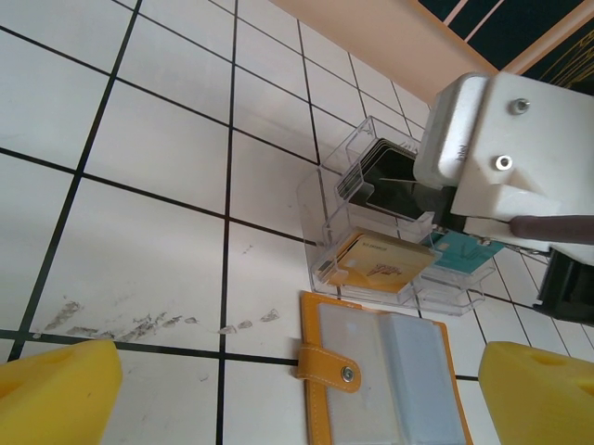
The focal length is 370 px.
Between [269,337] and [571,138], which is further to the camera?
[269,337]

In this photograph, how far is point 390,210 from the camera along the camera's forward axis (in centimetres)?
29.2

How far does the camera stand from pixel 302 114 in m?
0.408

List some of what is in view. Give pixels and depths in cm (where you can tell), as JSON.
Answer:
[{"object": "clear tray", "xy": [320, 209]}, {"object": "teal card", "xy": [464, 250], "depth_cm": 34.0}]

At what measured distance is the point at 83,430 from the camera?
80 millimetres

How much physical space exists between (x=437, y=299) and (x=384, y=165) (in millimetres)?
177

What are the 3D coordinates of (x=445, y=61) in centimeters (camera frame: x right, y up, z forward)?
(26.6, 29.0, 64.7)

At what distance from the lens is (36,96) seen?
233 millimetres

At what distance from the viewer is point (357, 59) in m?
0.599

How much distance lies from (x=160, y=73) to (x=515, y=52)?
0.636 m

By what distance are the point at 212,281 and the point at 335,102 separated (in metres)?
0.321

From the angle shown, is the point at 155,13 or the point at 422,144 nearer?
the point at 422,144

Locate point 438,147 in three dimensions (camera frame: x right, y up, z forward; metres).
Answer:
(0.051, 0.028, 0.131)

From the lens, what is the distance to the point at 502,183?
0.126 m

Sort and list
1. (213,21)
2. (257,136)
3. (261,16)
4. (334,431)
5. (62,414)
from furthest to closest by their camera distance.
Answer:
(261,16) > (213,21) > (257,136) > (334,431) > (62,414)

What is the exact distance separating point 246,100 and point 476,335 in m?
0.337

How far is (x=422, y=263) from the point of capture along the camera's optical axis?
0.306 meters

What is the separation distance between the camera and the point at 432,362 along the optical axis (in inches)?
11.82
